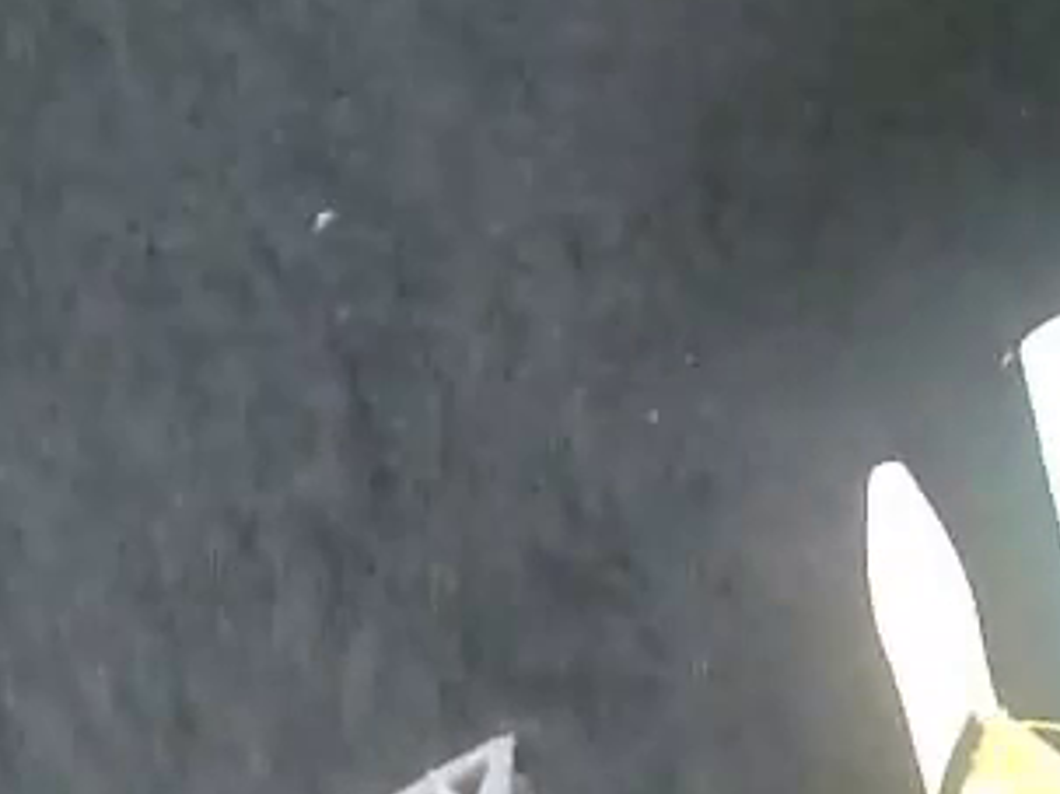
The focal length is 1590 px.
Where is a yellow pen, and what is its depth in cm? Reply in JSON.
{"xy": [921, 613], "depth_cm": 18.5}
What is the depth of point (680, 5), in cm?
16.2
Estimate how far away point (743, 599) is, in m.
0.18
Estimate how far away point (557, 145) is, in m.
0.17
